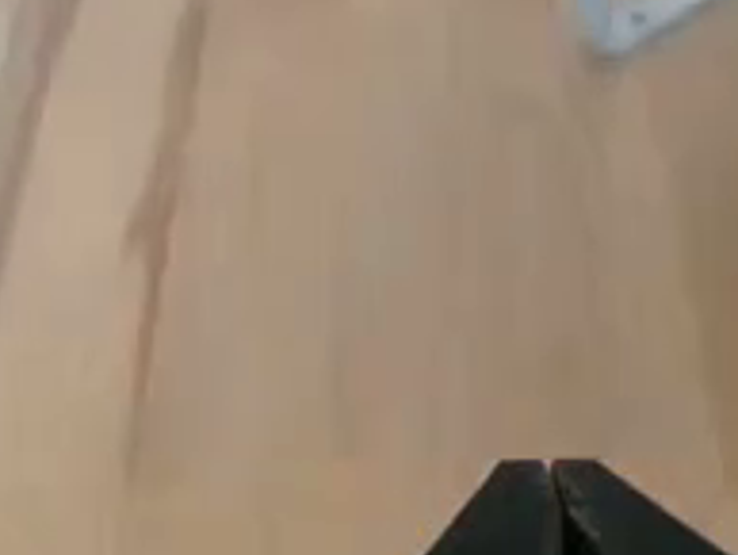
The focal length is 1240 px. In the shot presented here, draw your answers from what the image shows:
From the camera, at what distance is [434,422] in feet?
0.97

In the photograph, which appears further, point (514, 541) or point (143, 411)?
point (143, 411)

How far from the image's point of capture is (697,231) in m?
0.32

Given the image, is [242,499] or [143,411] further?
[143,411]

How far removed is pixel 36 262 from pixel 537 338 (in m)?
0.14

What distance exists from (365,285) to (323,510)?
0.225 ft

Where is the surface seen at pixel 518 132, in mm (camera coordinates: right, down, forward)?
(44, -42, 360)

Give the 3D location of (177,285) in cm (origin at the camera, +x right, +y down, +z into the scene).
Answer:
(-5.2, 0.2, 34.0)

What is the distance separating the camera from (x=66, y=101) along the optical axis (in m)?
0.40

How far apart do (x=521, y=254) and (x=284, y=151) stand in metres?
0.08

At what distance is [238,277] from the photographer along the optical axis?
13.31 inches

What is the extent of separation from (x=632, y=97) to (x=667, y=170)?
0.03m

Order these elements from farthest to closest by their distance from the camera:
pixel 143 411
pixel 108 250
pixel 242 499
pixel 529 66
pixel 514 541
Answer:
pixel 529 66 → pixel 108 250 → pixel 143 411 → pixel 242 499 → pixel 514 541

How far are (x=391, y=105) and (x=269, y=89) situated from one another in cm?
4.1

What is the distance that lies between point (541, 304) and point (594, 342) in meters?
0.02

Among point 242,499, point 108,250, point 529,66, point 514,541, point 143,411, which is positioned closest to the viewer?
point 514,541

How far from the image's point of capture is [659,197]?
0.33 metres

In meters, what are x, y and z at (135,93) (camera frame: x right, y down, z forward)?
(-0.074, -0.058, 0.399)

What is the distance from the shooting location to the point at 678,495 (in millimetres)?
273

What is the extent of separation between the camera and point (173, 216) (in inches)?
14.11

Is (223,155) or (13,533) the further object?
(223,155)

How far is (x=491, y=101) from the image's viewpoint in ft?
1.22

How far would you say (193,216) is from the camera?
1.171 ft
